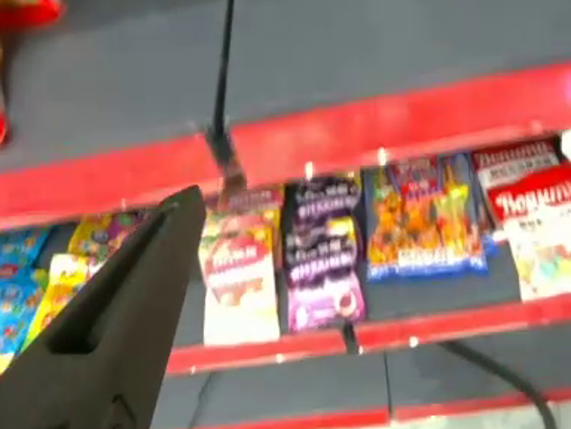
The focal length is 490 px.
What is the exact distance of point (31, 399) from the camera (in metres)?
0.076

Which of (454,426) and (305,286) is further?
(454,426)

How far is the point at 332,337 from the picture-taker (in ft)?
2.201

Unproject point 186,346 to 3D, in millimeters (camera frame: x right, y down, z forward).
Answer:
(-139, 190, 728)

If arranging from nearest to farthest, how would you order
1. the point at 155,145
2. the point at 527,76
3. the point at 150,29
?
the point at 527,76 < the point at 155,145 < the point at 150,29

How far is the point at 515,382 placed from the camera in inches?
35.37

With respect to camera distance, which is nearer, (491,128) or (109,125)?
(491,128)

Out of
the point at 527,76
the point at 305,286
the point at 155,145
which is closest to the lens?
the point at 527,76

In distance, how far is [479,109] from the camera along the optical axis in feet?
0.942

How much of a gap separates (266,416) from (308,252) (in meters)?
0.479

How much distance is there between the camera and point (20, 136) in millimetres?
389

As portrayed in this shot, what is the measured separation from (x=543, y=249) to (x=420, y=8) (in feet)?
1.355

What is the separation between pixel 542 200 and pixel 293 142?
44.6 centimetres

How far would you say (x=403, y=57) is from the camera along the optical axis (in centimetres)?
30.7

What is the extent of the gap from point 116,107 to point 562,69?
29.8cm

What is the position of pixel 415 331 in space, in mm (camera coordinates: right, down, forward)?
(177, 160, 648)

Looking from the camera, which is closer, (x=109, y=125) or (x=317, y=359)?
(x=109, y=125)

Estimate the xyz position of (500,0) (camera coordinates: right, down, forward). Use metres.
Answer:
(0.141, -0.141, 0.309)

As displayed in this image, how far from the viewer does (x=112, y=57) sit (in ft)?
1.349

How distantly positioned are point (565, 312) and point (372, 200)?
304 millimetres

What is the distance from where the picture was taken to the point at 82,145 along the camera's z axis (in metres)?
0.360

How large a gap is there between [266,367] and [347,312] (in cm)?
47.6

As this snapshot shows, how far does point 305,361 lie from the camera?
105.1 cm
